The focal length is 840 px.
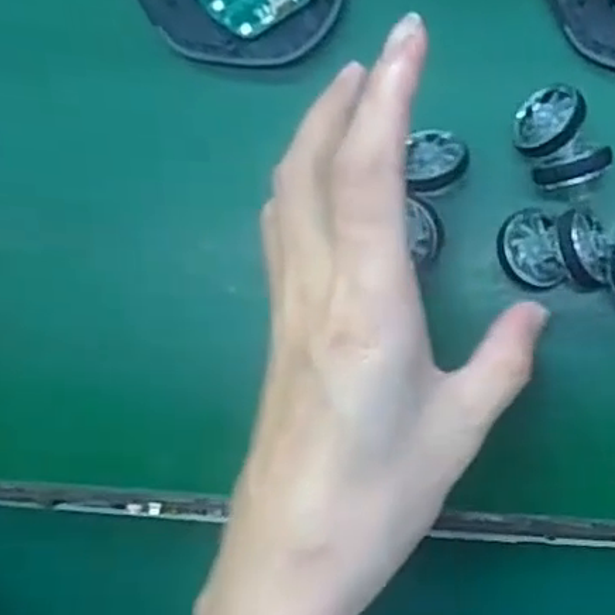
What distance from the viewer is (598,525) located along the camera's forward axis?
10.78 inches

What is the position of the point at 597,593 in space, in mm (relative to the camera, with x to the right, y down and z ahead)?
(103, 102, 283)

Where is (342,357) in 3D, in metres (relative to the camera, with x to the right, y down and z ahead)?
(0.010, 0.013, 0.214)

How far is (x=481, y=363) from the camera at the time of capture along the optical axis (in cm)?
23.4

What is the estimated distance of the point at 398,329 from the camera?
218 mm

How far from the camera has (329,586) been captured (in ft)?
0.683

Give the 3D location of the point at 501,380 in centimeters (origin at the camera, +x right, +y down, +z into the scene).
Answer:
(5.6, 2.1, 23.5)

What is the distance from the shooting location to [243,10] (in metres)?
0.304

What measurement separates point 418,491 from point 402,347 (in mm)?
38

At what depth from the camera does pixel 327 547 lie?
0.680 feet

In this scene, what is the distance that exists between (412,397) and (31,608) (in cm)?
23.0

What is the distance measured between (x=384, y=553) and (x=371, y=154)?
103 mm

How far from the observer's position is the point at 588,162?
26.0 cm

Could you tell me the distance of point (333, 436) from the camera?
8.34 inches

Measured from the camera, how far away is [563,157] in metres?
0.261

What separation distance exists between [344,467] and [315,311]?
4.3cm
